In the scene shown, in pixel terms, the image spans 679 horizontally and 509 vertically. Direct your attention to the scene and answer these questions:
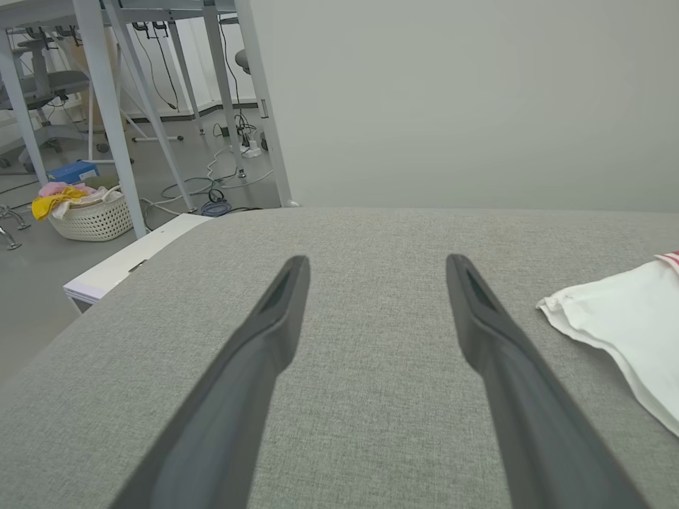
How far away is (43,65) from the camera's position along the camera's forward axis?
6.167 ft

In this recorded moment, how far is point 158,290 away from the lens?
35.3 cm

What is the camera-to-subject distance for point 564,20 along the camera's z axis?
0.444 m

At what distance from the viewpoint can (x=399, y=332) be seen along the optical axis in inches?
9.85

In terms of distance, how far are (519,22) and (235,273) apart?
0.518 metres

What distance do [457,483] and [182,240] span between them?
1.340 ft

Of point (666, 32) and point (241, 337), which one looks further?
point (666, 32)

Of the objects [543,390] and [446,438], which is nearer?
[543,390]

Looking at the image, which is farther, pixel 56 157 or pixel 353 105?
pixel 56 157

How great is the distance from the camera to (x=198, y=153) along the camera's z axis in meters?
2.111

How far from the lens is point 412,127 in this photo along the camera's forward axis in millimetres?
595

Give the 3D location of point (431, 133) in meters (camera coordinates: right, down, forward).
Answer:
(0.163, -0.215, 0.591)

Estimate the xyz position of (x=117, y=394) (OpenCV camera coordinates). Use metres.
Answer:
(-0.155, 0.098, 0.250)

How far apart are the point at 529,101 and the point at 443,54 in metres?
0.157

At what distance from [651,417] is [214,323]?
0.987ft

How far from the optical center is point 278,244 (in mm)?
386

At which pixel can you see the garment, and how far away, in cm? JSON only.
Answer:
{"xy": [675, 346], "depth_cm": 20.2}

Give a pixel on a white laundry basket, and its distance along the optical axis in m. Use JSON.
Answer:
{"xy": [92, 213], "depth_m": 1.170}

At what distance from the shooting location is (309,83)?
1.983 feet
